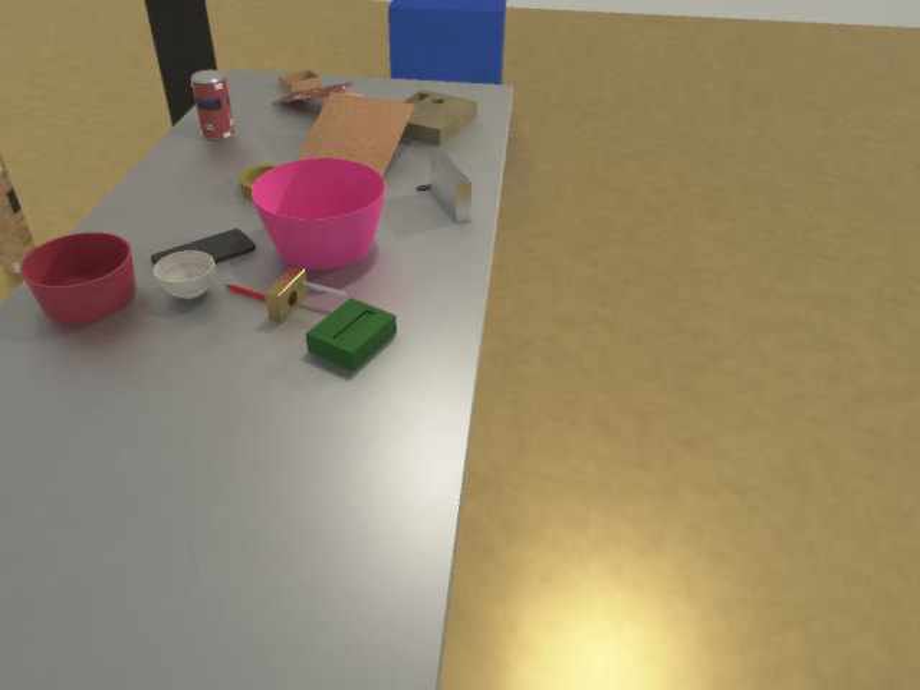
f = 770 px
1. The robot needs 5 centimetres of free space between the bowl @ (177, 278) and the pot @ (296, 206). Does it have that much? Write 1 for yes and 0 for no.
1
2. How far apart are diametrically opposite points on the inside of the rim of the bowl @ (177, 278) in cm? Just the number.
8
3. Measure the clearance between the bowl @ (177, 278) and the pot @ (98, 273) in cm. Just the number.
3
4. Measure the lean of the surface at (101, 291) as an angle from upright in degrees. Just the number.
7
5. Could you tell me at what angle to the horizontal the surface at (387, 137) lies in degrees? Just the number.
23
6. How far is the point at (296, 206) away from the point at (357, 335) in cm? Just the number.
37
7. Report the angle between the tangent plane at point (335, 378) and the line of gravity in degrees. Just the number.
90
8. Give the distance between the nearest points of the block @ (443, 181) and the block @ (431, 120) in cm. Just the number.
19
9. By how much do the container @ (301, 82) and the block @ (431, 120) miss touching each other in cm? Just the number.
26
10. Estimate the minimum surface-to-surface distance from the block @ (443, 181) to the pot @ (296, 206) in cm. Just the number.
13
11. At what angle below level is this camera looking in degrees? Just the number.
39
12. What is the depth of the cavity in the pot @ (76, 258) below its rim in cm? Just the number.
6
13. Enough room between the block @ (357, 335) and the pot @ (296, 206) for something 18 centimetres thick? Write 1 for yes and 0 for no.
0
